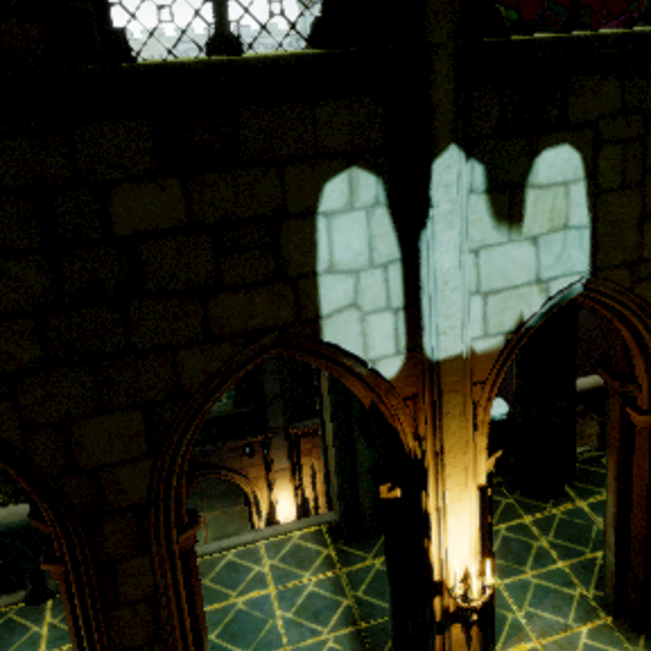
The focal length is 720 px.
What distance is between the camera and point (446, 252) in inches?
243

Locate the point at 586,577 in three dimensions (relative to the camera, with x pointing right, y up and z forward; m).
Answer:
(3.51, -3.28, 9.95)

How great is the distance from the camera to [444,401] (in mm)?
6714

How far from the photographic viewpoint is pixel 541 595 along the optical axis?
32.1ft

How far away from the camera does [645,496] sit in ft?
27.2

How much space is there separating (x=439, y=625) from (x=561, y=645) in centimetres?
219

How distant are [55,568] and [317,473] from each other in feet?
49.8

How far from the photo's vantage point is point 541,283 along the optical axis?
669cm

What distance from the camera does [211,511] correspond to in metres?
26.4

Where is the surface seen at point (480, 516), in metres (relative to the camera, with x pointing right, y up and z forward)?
(1.61, -1.90, 7.64)

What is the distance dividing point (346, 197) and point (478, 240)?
1.30m

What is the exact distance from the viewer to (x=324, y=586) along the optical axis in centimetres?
1039

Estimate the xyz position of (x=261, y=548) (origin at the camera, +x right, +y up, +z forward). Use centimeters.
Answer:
(-87, -314, 1123)

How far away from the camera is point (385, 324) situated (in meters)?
6.45

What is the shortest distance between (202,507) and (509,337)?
2159 centimetres

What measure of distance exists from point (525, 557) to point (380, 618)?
2.22 metres

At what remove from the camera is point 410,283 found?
6362mm

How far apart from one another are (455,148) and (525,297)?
1.69 meters
